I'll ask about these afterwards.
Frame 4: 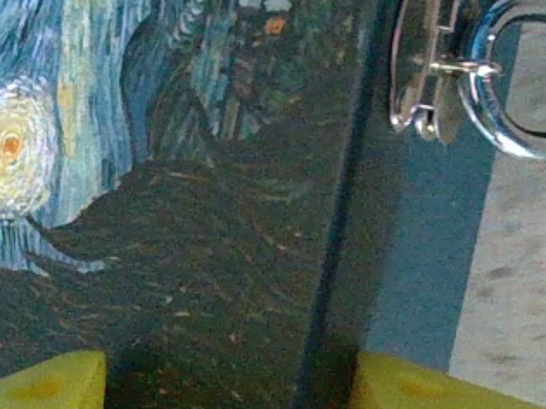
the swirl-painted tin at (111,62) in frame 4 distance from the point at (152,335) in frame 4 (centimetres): 3.8
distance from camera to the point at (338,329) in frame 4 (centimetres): 8.1
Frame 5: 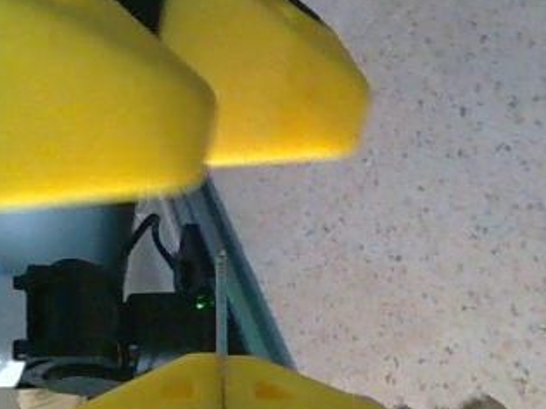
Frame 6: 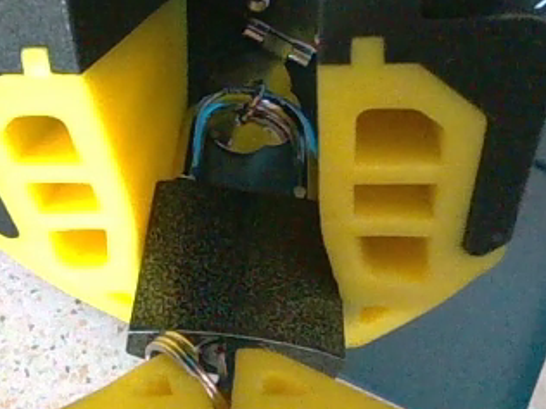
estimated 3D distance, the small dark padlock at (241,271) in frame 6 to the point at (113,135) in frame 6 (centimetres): 2.9
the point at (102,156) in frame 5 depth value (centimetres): 8.8
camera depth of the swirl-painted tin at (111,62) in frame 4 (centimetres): 9.3
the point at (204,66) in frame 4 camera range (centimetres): 8.4
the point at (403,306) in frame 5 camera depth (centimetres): 30.3
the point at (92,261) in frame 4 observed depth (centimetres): 9.5
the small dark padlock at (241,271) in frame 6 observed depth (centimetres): 10.2
